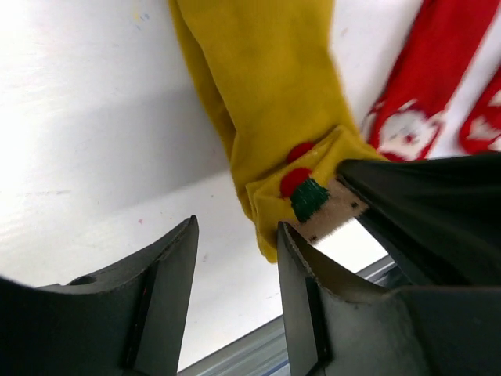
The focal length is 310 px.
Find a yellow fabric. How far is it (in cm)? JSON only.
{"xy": [258, 58], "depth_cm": 14.6}
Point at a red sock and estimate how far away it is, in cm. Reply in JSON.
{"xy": [481, 129], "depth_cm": 30.3}
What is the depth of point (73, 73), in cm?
12.9
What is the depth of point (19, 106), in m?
0.12
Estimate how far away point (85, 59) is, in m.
0.13
